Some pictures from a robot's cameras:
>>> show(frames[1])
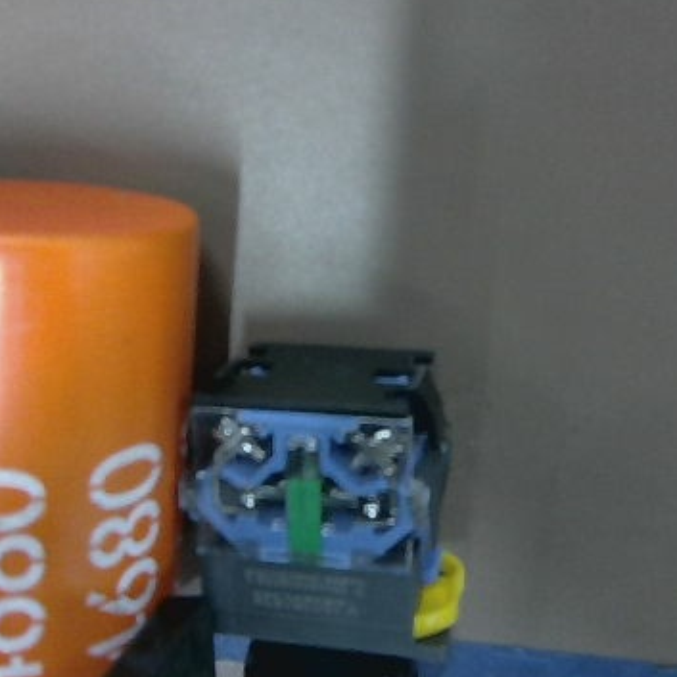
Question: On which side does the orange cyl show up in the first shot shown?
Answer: left

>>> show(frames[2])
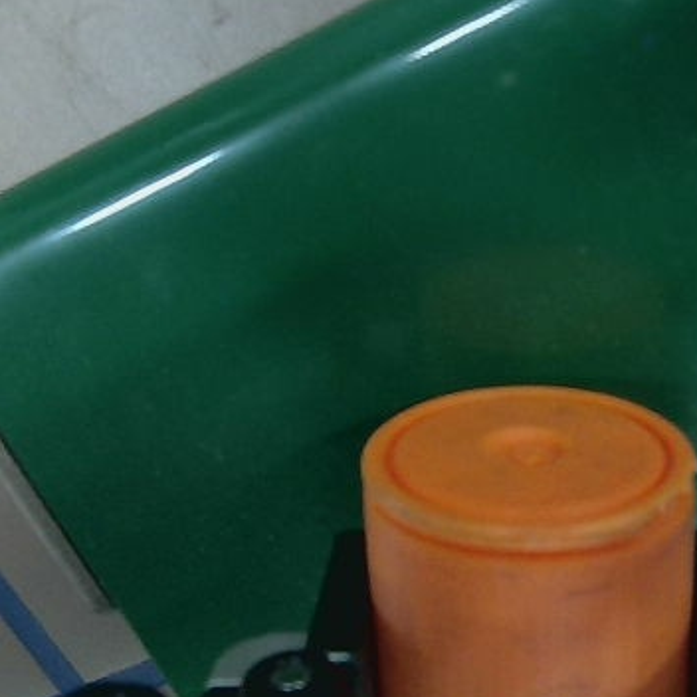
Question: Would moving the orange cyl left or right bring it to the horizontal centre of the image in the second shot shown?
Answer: left

